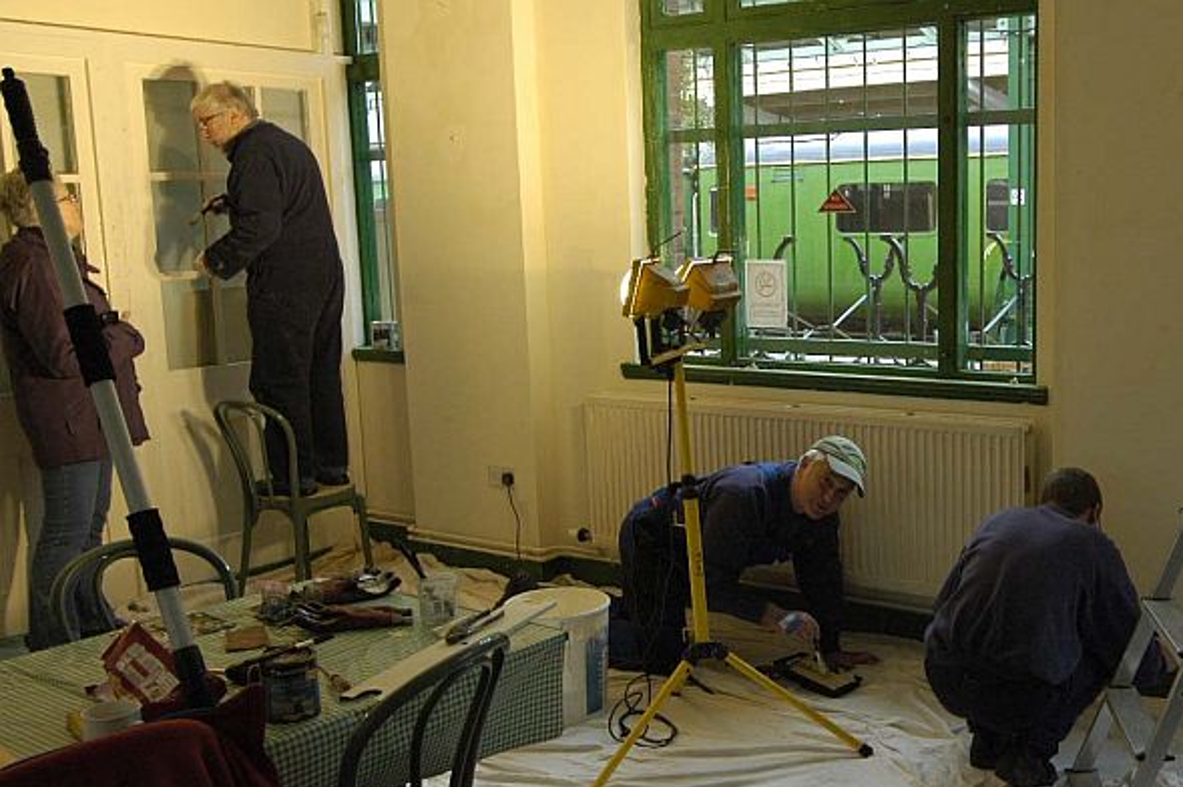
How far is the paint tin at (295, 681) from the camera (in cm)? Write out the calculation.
Edge pixels: (292, 649), (292, 724)
True size ≈ 13.4 cm
Size in the image = 724 − 649 = 75 px
Focal length ≈ 1390 px
Depth = focal length × true size ÷ size in the image = 1390 × 13.4 ÷ 75 = 248.3 cm
